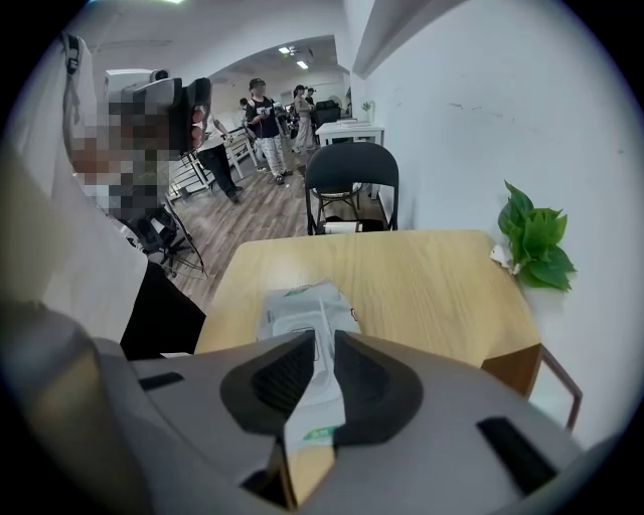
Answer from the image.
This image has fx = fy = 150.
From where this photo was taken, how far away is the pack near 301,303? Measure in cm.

18.6cm

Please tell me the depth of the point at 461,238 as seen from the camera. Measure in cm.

26.5cm

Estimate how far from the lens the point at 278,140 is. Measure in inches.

83.6in

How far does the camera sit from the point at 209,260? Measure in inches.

58.4in

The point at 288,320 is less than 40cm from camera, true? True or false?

true

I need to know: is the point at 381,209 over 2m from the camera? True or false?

false

